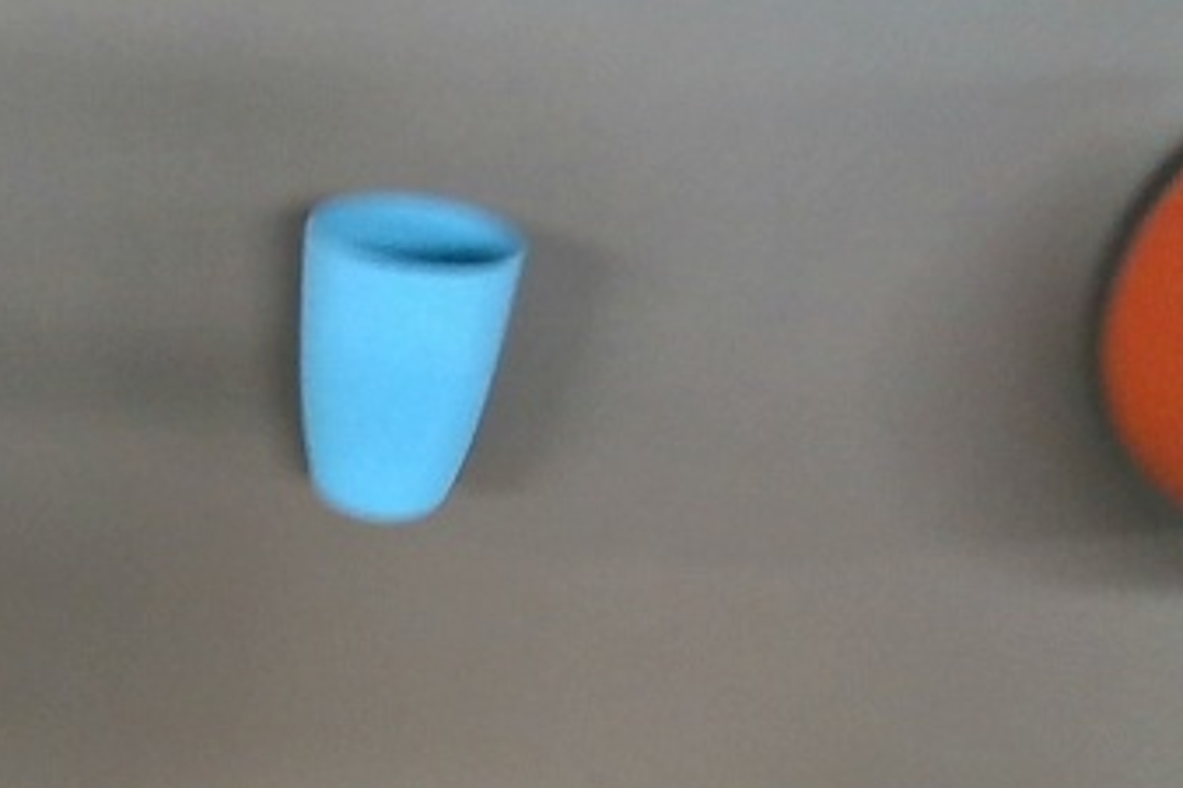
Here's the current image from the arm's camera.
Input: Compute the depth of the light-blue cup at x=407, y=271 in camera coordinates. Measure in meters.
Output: It's roughly 0.458 meters from the lens.
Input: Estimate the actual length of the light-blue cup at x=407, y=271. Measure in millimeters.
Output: Maybe 123 millimeters.
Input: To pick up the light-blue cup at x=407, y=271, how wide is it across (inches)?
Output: 2.7 inches wide.
